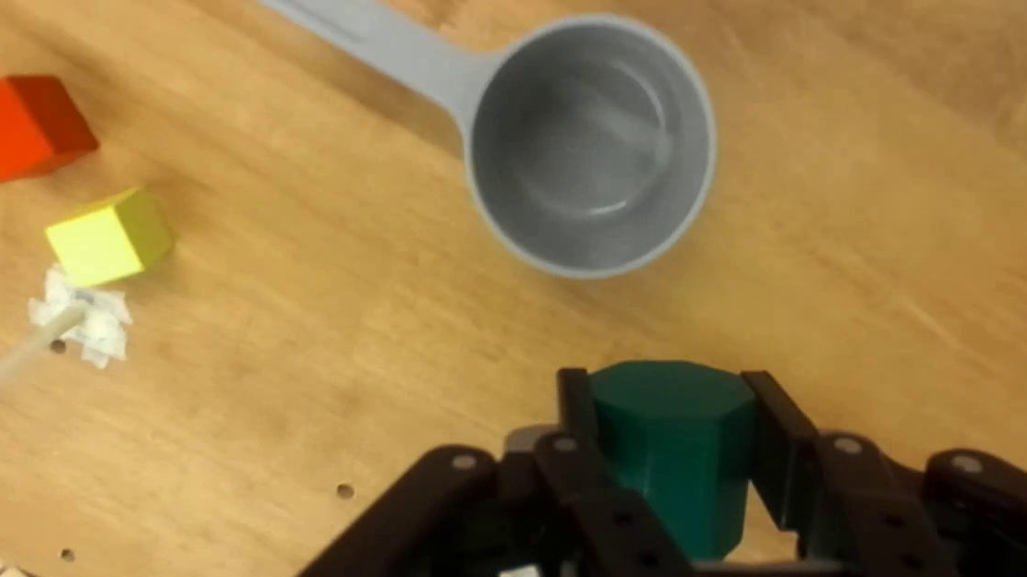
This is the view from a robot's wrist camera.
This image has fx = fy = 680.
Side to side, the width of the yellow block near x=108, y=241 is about 3.2 cm.
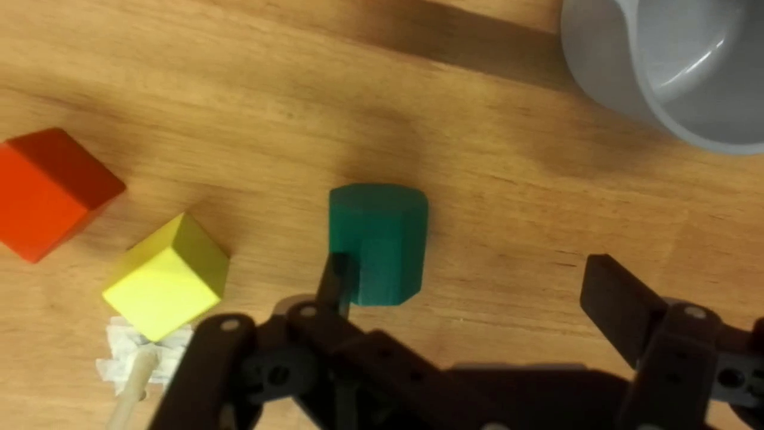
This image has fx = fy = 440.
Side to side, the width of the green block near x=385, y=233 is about 3.8 cm.
